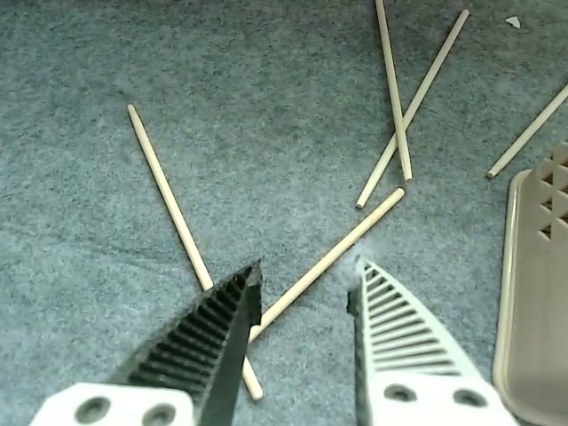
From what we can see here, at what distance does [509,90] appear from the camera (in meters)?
0.277

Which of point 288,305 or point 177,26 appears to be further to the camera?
point 177,26

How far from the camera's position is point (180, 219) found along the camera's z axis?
0.738 ft

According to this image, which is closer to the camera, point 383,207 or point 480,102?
point 383,207

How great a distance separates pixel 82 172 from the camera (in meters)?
0.240

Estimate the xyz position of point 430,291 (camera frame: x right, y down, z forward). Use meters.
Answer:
(0.079, 0.042, 0.215)

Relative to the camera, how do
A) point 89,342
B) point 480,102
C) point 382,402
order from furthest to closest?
1. point 480,102
2. point 89,342
3. point 382,402

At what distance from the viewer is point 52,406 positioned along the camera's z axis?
2.75 inches

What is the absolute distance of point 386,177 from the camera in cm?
24.5

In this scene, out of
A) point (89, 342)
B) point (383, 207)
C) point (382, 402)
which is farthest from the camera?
point (383, 207)

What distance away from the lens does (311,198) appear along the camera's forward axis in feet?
0.776

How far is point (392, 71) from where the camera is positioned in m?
0.273

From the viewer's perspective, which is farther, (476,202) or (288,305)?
(476,202)

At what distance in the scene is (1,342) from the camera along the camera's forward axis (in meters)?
0.199

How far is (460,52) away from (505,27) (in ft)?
0.157

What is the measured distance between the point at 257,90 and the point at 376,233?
0.412ft

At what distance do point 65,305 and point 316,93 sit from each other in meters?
0.196

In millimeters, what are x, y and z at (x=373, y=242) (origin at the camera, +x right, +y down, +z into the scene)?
(51, 17, 226)

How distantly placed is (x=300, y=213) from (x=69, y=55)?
0.198m

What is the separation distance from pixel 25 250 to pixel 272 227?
0.135 meters

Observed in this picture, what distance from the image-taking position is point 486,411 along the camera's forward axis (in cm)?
7.0

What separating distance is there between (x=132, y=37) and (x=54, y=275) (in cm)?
17.6

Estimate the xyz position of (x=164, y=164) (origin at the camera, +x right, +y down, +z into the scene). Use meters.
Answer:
(-0.072, -0.029, 0.244)
